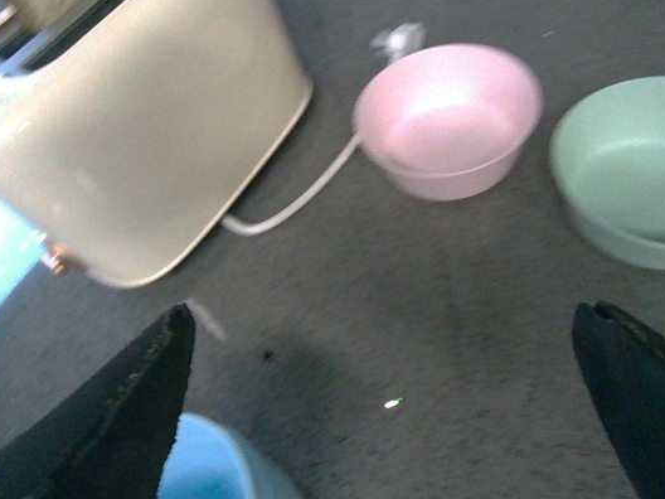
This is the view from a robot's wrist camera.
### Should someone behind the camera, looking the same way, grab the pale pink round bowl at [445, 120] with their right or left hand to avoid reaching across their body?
Right.

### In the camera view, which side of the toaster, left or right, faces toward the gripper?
Right.

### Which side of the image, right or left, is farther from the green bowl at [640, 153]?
Left.

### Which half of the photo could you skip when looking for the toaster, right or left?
Right.

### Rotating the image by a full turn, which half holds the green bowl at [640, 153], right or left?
Right.

